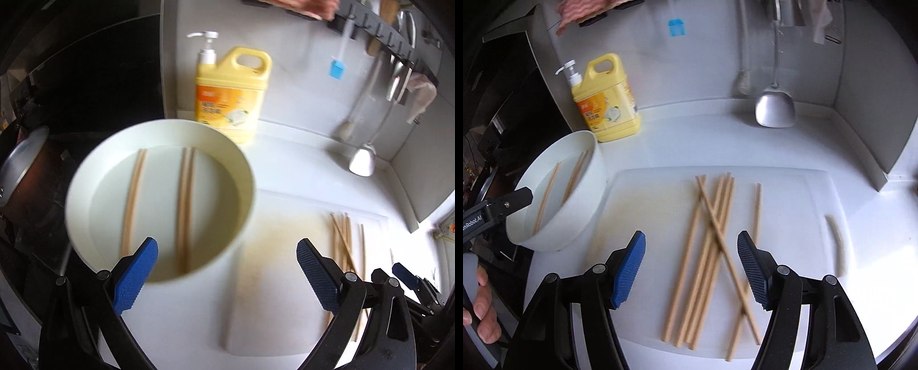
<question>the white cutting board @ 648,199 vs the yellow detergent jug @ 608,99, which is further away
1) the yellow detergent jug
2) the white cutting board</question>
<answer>1)</answer>
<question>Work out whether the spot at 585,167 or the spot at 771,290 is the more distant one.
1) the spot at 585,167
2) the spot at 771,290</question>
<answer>1)</answer>
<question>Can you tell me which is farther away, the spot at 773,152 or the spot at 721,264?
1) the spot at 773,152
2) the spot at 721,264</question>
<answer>1)</answer>
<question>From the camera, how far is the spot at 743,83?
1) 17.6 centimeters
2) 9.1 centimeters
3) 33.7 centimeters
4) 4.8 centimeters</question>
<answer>3)</answer>
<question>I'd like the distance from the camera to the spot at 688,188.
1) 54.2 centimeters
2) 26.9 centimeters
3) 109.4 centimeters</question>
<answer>2)</answer>
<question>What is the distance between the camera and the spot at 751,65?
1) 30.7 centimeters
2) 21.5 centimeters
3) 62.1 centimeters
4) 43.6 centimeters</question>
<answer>1)</answer>
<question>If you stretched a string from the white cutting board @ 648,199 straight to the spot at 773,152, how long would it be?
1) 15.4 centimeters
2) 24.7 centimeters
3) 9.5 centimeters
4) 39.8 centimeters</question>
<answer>2)</answer>
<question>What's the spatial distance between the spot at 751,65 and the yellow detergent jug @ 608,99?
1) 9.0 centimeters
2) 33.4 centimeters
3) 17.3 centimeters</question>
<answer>2)</answer>
